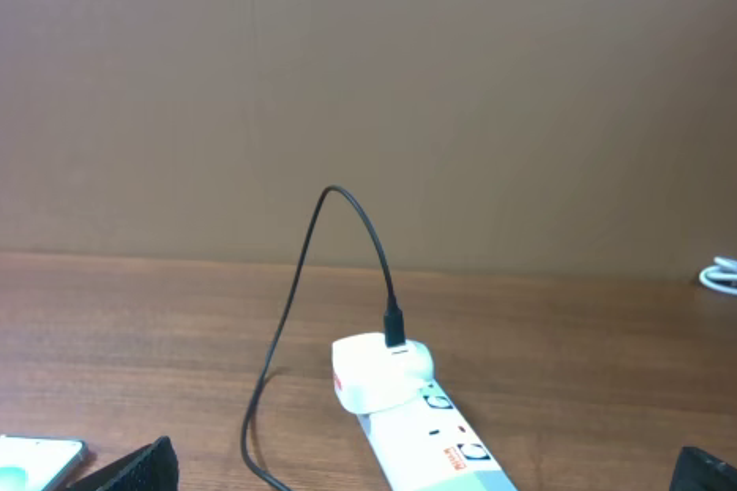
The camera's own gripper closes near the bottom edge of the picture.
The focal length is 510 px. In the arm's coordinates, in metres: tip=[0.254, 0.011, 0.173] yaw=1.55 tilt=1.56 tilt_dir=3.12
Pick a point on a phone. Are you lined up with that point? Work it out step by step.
Phone: pixel (16, 468)
Spot straight below the gripper: below the picture
Gap right in the picture: about -0.254 m
Gap up in the picture: about 0.168 m
Picture right, in the arm's axes = (cos(yaw), sin(yaw)) = (cos(1.55), sin(1.55)) = (0.021, 1.000)
Picture up, in the arm's axes = (-sin(yaw), cos(yaw)) = (-1.000, 0.021)
Move = gap right * picture right + gap up * picture up = -0.254 * (0.021, 1.000) + 0.168 * (-1.000, 0.021) = (-0.173, -0.250) m
Target = tip + move = (0.254, 0.011) + (-0.173, -0.250) = (0.081, -0.239) m
Distance to move = sqrt((-0.173)^2 + (-0.250)^2) = 0.304 m
Lined up (within 0.02 m)? 0.304 >= 0.02, so no
